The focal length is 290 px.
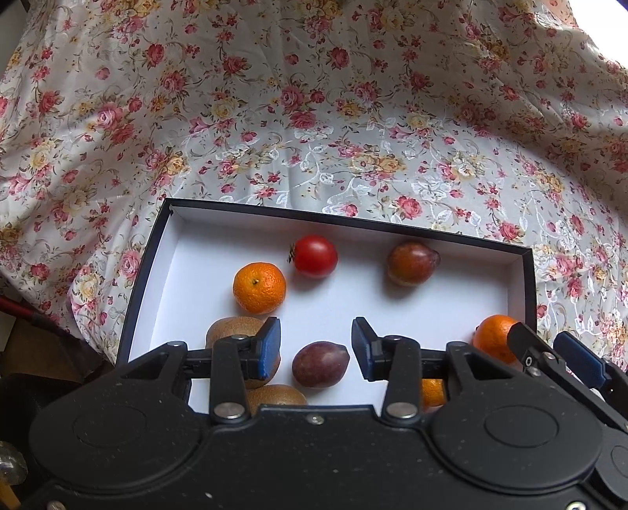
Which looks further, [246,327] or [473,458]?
[246,327]

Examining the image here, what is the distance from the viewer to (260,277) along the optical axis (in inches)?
8.34

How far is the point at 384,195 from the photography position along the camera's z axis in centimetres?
27.1

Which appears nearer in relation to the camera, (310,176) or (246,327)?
(246,327)

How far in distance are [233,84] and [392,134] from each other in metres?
0.192

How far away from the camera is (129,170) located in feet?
0.914

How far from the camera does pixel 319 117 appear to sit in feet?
1.044

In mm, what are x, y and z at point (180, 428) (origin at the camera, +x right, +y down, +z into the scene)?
(-29, 37, 50)

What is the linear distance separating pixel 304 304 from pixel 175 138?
0.807 feet

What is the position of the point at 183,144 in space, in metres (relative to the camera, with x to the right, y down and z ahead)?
(-0.152, -0.126, 0.292)

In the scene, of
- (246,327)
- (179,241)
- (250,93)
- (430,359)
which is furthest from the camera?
(250,93)

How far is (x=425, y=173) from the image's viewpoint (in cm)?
28.4

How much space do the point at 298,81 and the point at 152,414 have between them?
0.336m

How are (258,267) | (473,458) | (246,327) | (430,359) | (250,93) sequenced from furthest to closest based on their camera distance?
(250,93) > (258,267) > (246,327) > (430,359) > (473,458)

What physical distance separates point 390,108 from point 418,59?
0.077 meters

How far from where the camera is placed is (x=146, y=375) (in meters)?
0.076

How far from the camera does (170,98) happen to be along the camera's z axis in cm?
27.0

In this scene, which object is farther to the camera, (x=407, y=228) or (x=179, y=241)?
(x=179, y=241)

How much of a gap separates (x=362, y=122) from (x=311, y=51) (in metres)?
0.104

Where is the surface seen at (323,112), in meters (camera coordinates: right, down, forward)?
(0.008, -0.168, 0.317)

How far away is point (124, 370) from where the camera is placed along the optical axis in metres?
0.068

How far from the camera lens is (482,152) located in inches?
11.60

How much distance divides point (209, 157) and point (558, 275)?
1.332ft
